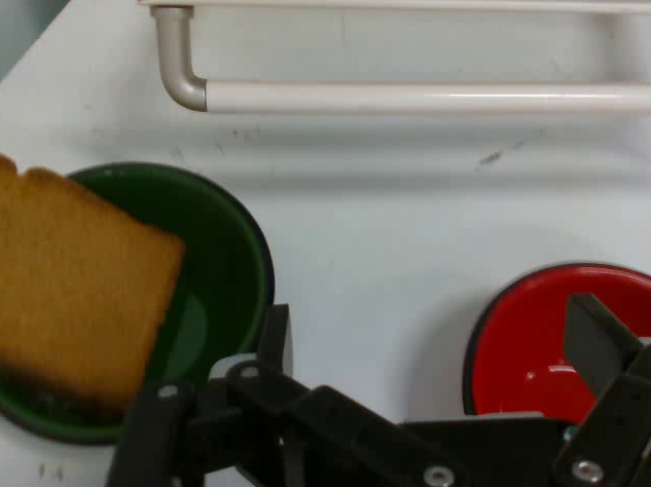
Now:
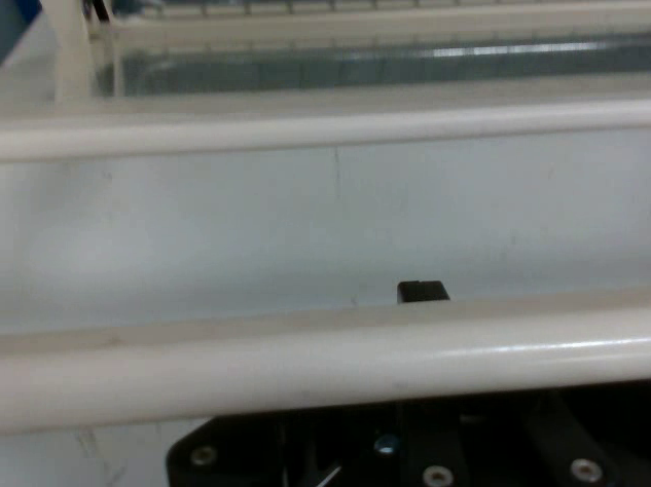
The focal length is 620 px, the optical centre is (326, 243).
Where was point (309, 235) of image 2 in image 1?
[324, 59]
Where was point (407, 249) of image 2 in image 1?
[390, 71]
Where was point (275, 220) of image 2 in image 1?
[302, 49]
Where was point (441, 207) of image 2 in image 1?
[414, 48]
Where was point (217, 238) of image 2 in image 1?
[263, 57]
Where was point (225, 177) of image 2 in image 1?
[270, 21]
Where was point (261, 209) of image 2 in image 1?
[293, 42]
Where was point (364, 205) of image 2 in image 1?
[362, 44]
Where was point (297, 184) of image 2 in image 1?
[318, 29]
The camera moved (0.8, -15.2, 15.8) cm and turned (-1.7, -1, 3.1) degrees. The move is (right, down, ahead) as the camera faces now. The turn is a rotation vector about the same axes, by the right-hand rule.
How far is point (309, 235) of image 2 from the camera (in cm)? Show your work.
Same point in image 1: (324, 59)
Lens distortion: small
Corrected for the turn = (324, 59) rotated by (1.7, 1, -3.1) degrees = (324, 39)
Shift in y = 39 - 235 = -196 px
Pixels from centre = 39 - 243 = -204 px
Depth = (focal length * move down - pixels from centre * move ahead) / shift = (620 * (-15.2) - (-204) * 15.8) / (-196) = (-9424 - (-3223.2)) / (-196) = -6200.8 / (-196) = 31.6 cm
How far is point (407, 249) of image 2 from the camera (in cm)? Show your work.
Same point in image 1: (390, 71)
Lens distortion: small
Corrected for the turn = (390, 71) rotated by (1.7, 1, -3.1) degrees = (392, 47)
Shift in y = 47 - 249 = -202 px
Pixels from centre = 47 - 243 = -196 px
Depth = (focal length * move down - pixels from centre * move ahead) / shift = (620 * (-15.2) - (-196) * 15.8) / (-202) = (-9424 - (-3096.8)) / (-202) = -6327.2 / (-202) = 31.3 cm
